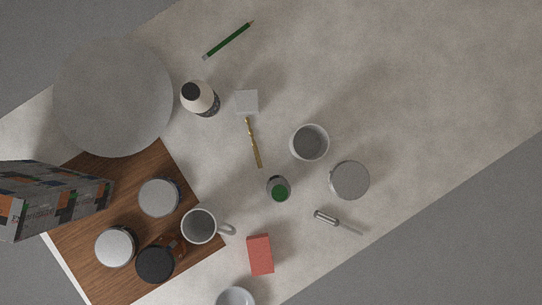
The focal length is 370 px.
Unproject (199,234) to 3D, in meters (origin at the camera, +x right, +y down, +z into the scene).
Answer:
(-0.147, 0.168, 0.755)

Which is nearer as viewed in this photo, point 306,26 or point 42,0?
point 306,26

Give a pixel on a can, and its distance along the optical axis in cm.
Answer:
[159,196], 76.2 cm

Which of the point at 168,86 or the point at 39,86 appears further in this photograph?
the point at 39,86

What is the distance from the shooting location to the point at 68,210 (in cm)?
62.3

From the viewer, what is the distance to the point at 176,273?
798 millimetres

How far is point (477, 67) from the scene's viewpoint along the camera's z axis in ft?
2.640

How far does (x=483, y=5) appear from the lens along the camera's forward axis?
804mm

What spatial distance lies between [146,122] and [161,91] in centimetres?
7.5

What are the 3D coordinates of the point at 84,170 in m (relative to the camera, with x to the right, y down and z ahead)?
(-0.401, 0.040, 0.794)

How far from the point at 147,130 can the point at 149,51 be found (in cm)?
16.4

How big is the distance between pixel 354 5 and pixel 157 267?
672 mm

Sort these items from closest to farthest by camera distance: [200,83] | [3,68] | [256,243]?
[200,83] → [256,243] → [3,68]

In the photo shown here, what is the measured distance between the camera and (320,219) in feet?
2.584

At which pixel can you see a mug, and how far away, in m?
(311,142), 0.797 m

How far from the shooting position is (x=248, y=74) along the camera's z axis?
2.621 feet

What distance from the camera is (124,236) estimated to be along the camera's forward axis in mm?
761

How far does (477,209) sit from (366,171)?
127.2cm

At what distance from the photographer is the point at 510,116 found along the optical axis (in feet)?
2.645
